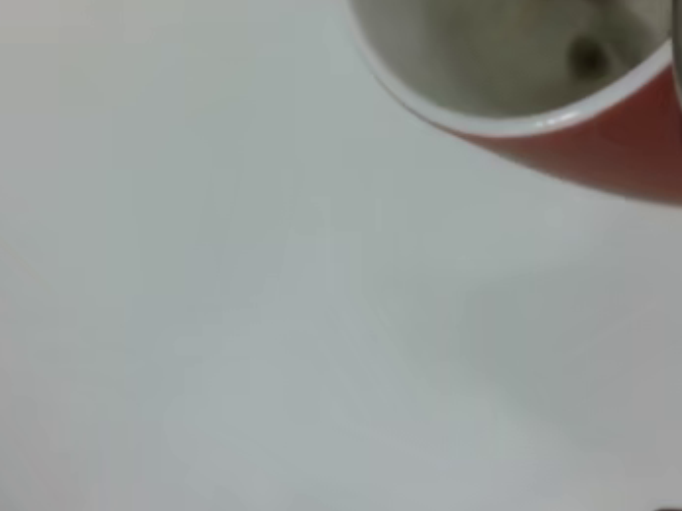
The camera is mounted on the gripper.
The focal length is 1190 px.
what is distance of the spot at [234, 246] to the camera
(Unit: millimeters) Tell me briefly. I'd say 332 millimetres.
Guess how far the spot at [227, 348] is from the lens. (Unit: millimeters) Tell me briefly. 334 millimetres from the camera.
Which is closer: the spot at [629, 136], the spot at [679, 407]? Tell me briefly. Looks like the spot at [629, 136].
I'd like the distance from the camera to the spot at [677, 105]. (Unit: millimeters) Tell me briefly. 157 millimetres.
